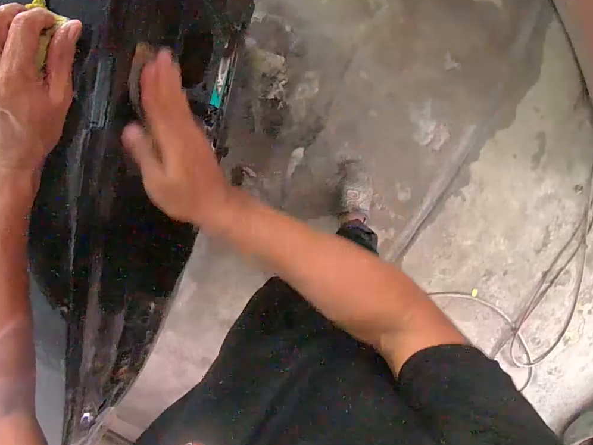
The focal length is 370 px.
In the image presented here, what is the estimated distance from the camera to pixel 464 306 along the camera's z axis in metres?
1.481

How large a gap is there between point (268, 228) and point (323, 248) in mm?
55

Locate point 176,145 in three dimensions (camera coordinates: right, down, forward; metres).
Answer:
(-0.110, -0.072, 0.322)

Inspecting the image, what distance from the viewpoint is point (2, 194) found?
21.3 centimetres

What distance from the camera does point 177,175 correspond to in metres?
0.325

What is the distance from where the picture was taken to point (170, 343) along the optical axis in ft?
5.937

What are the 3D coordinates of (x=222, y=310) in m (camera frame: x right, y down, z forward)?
(-0.317, 0.383, 1.539)

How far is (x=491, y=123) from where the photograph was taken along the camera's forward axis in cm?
112.5

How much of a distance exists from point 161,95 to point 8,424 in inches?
13.24

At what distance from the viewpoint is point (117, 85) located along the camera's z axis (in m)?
0.273

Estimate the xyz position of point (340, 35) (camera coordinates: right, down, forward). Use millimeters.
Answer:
(160, -609, 1094)

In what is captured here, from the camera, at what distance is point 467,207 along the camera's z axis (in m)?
1.243

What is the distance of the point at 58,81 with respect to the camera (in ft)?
0.699

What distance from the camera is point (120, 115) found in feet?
0.924
